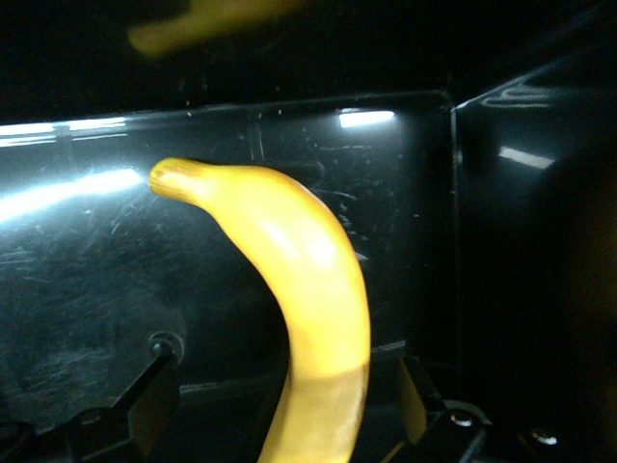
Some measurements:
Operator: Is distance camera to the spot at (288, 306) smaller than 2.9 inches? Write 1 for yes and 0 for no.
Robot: 0
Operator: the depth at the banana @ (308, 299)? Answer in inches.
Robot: Roughly 5.2 inches.
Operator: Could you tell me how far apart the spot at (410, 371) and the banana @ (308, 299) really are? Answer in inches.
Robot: I'd say 1.8 inches.
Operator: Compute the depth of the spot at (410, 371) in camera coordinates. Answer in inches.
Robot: 5.4 inches.
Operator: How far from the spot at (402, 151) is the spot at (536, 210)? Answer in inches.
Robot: It comes to 2.4 inches.
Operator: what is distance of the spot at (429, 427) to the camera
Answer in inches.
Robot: The depth is 4.1 inches.
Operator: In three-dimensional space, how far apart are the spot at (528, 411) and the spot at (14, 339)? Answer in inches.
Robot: Just about 9.1 inches.
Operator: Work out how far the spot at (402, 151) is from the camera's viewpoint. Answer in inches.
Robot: 6.8 inches, roughly.
